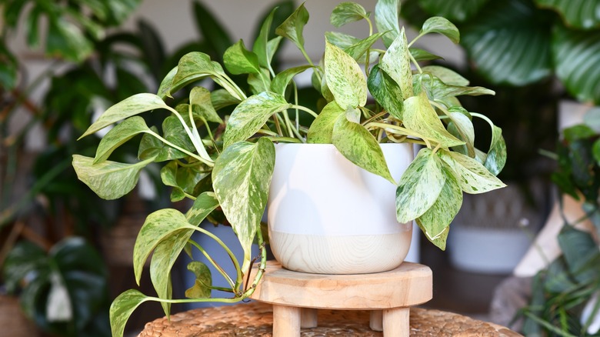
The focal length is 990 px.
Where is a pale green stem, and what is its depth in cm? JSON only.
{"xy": [181, 149], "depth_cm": 97.7}
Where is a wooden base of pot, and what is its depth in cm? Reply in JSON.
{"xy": [345, 296], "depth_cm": 94.6}
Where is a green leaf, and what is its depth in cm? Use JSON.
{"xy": [245, 187], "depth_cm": 88.9}
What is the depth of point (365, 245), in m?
0.964
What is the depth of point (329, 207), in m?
0.961
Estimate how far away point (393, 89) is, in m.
0.919
